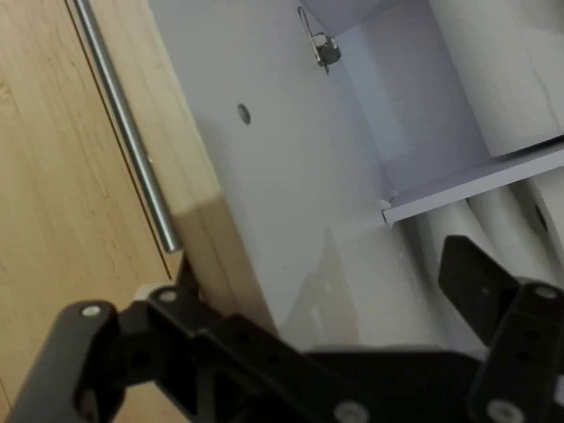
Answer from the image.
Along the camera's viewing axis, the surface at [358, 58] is 28.6 inches out.
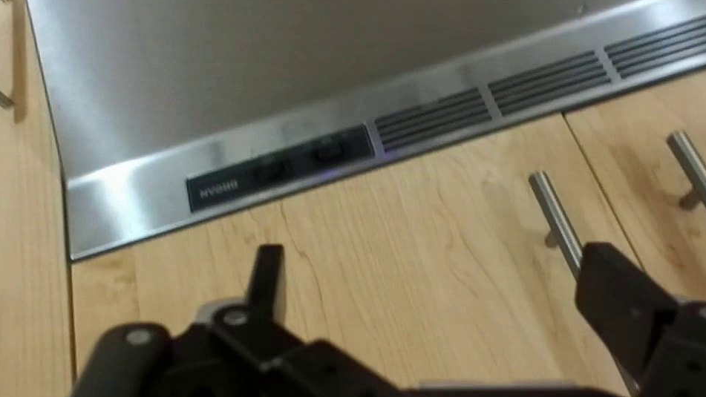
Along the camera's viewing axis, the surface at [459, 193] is 15.1 inches out.
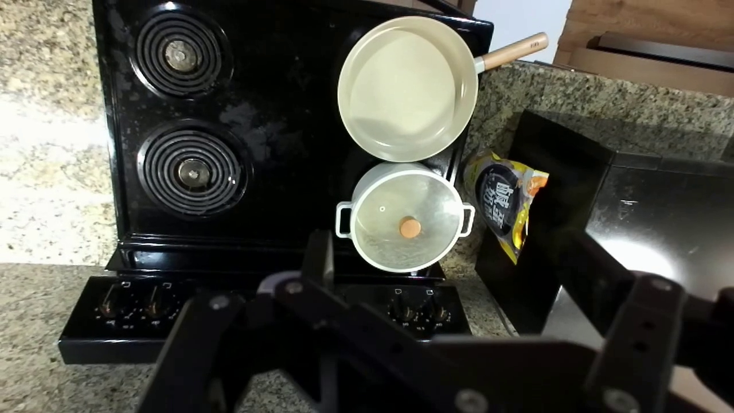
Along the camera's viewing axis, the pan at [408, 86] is 34.0 inches out.
